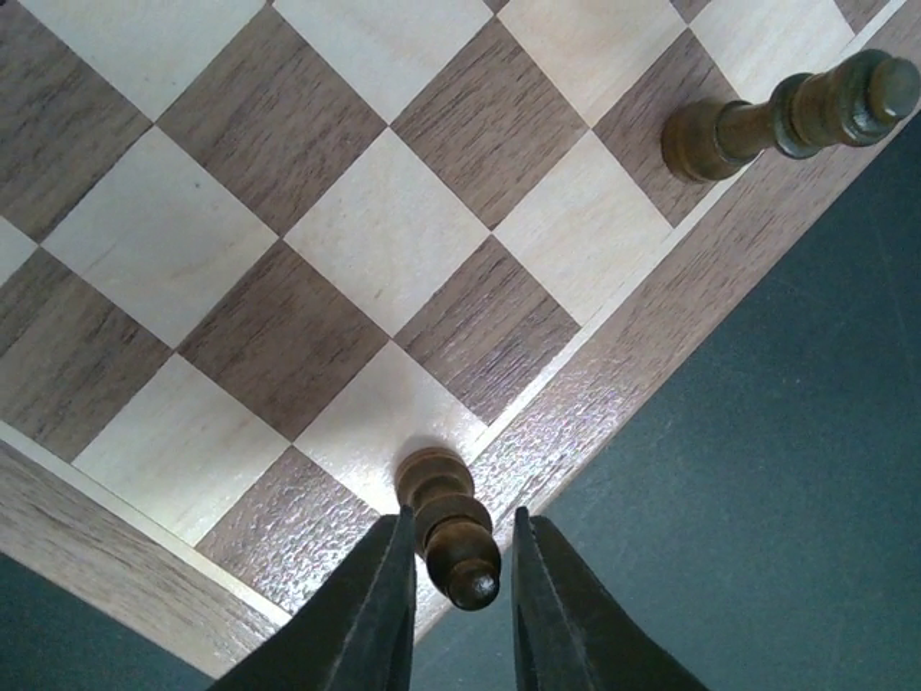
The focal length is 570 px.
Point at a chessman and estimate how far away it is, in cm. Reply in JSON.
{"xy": [852, 104], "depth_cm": 8.2}
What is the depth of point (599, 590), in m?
0.066
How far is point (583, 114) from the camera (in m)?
0.118
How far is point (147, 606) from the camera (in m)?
0.119
